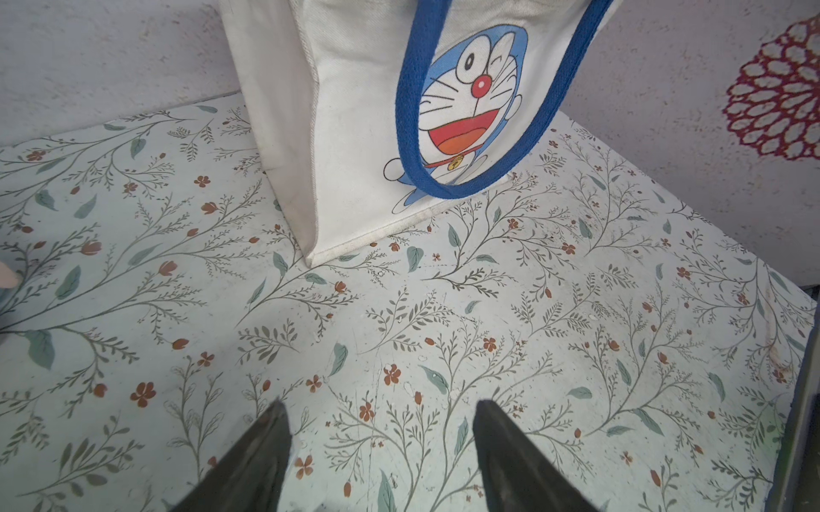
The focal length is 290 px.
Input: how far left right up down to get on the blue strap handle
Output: right by 0.091m and up by 0.020m
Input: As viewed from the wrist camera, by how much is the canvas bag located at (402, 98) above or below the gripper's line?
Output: up by 0.087m
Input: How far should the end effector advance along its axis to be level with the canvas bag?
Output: 0.132m
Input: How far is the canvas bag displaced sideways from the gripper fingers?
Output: right by 0.008m
